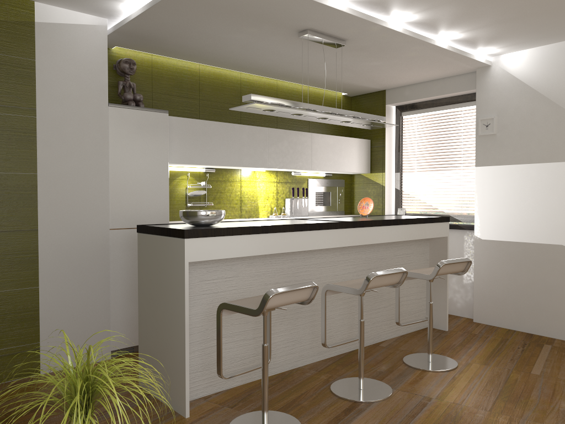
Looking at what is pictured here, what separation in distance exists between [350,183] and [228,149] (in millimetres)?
2251

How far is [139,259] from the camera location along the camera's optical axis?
3377 millimetres

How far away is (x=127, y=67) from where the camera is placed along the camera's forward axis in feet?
14.2

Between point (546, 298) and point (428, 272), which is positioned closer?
point (428, 272)

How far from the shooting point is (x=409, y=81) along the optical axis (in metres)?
5.71

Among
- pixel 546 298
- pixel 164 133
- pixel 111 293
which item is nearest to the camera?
pixel 111 293

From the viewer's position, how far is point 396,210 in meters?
6.24

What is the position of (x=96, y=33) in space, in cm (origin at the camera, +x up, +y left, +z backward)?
(141, 147, -387)

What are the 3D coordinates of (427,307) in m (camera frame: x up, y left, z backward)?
(-0.81, -1.24, -4.16)

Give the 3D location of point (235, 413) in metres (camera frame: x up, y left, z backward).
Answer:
(-1.24, 0.29, -3.00)

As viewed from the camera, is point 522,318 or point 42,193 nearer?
point 42,193

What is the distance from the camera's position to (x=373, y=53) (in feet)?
15.0

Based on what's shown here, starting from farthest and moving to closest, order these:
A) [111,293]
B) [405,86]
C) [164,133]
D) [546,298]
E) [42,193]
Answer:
[405,86] > [546,298] > [164,133] > [111,293] > [42,193]

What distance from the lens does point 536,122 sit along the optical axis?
468 cm

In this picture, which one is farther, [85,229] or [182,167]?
[182,167]

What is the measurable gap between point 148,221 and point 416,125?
354cm

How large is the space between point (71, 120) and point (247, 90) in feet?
7.12

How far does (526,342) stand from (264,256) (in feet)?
8.75

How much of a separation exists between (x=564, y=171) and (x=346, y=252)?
2.20 meters

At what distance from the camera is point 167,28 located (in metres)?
3.89

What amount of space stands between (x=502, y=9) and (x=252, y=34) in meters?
1.95

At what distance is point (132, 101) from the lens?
4226 mm

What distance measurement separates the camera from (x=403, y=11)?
3760mm
